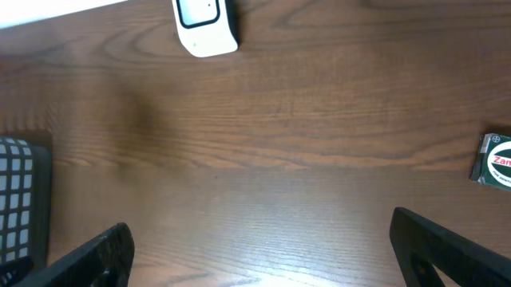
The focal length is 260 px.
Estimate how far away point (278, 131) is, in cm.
42.3
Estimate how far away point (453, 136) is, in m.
0.349
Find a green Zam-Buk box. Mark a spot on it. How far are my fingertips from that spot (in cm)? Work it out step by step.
Where the fingertips would meet: at (252, 237), depth ≈ 9.5 cm
Green Zam-Buk box: at (492, 166), depth ≈ 31.1 cm
Ahead = object depth - fingertip depth = 31.1 - 9.5 = 21.6 cm
Right of the fingertips ≈ 29.0 cm
Down from the fingertips ≈ -0.6 cm
Straight-line distance = sqrt(ahead^2 + right^2 + down^2) = sqrt(21.6^2 + 29.0^2 + (-0.6)^2) = 36.2 cm
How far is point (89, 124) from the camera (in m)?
0.550
